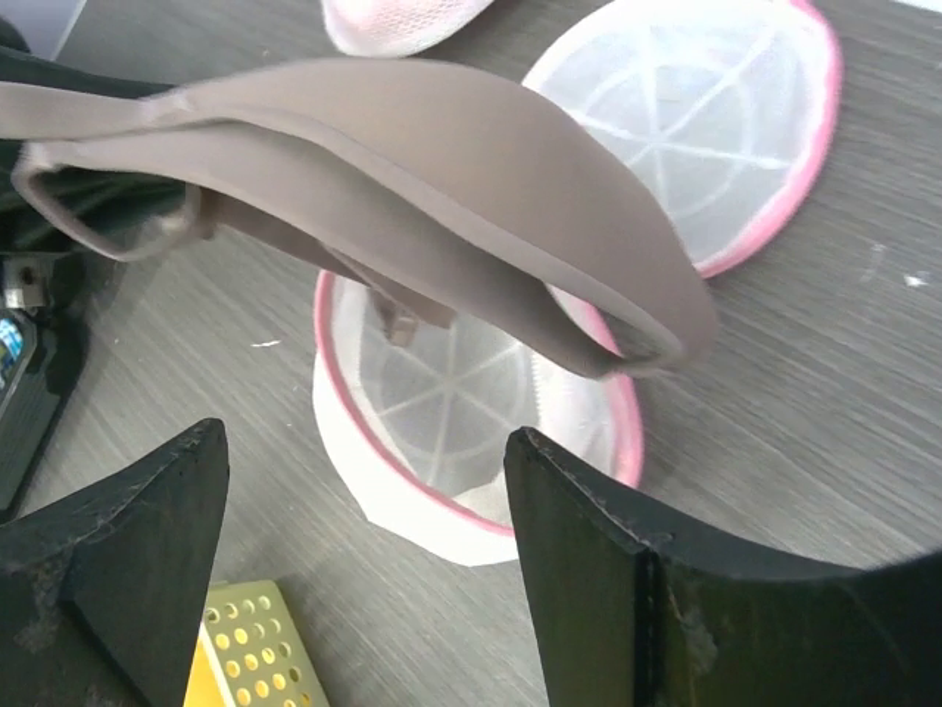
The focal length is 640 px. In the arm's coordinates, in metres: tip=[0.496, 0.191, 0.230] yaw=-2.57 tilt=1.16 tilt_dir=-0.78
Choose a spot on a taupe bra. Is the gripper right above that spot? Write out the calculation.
Taupe bra: pixel (405, 170)
Going straight down, the gripper lands at: (558, 479)
Offset right in the picture ≈ 0.026 m (measured in the arm's xy plane; from this camera angle, the point appears left of the landing spot)
Offset up in the picture ≈ 0.045 m
Picture right, in the arm's axes = (cos(yaw), sin(yaw)) = (cos(-2.57), sin(-2.57)) = (-0.841, -0.541)
Picture up, in the arm's axes = (-sin(yaw), cos(yaw)) = (0.541, -0.841)
Move = offset right * picture right + offset up * picture up = 0.026 * (-0.841, -0.541) + 0.045 * (0.541, -0.841) = (0.002, -0.052) m
Goal = tip + move = (0.496, 0.191) + (0.002, -0.052) = (0.498, 0.139) m
Length of the move = sqrt(0.002^2 + (-0.052)^2) = 0.052 m
Lined up (within 0.02 m)? 0.052 >= 0.02, so no
